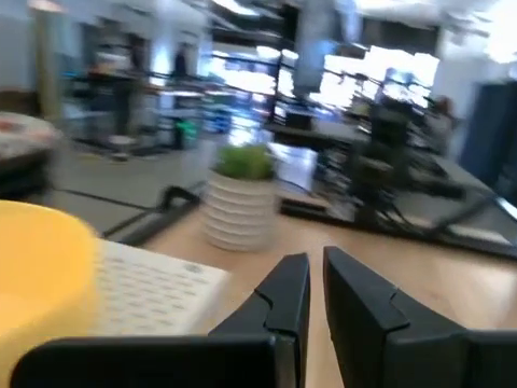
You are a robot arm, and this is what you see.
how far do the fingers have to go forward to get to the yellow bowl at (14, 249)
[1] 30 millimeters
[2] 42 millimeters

2

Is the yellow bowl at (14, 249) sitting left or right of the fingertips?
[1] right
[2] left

2

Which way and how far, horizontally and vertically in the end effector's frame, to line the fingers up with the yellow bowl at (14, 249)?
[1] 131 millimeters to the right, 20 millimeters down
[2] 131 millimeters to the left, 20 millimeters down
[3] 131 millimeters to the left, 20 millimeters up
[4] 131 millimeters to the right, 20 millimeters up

2

